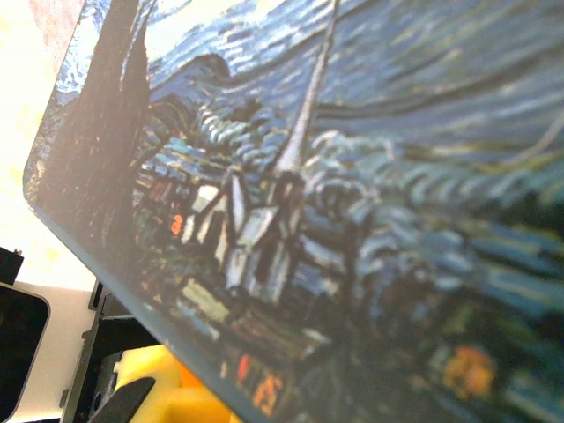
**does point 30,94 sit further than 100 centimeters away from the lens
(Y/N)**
N.

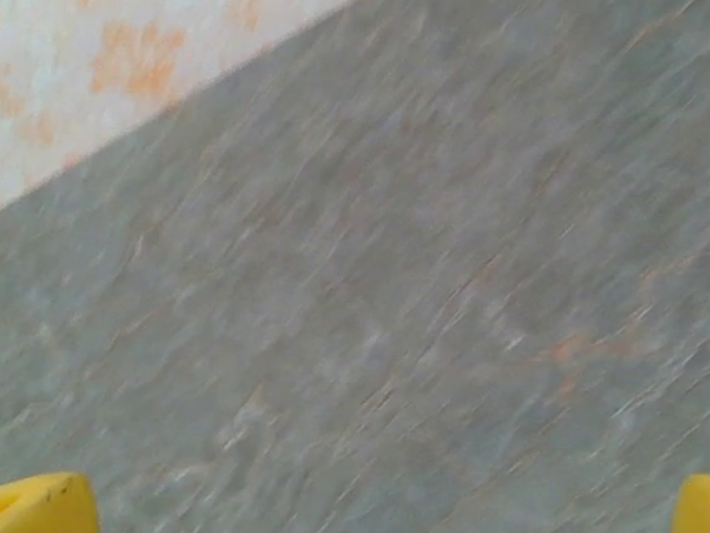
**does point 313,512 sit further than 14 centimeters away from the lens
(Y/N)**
Y.

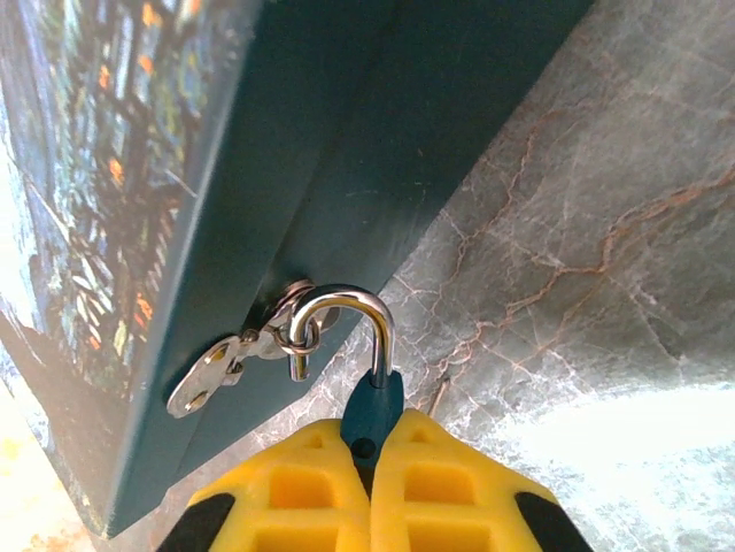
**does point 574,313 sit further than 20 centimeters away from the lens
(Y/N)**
N.

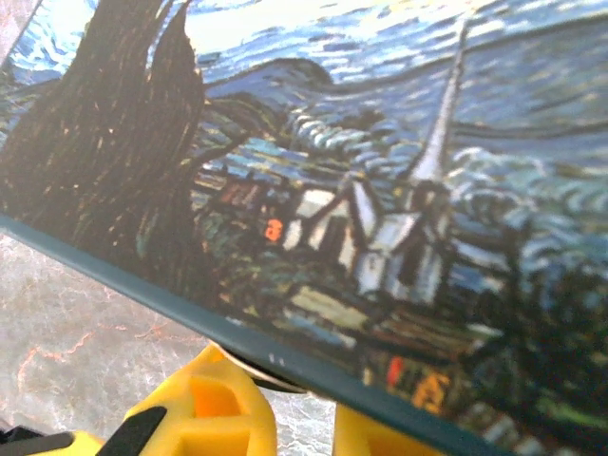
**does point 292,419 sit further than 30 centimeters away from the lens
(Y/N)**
N.

